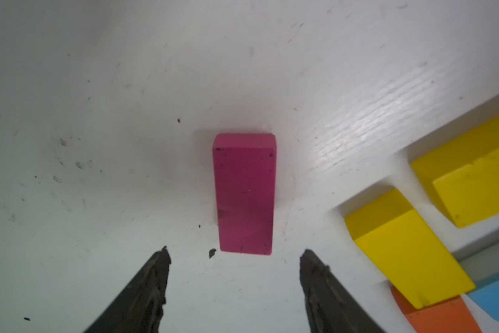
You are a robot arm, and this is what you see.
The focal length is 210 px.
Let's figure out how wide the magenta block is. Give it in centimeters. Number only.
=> 2.8
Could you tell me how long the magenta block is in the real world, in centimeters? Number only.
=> 6.2
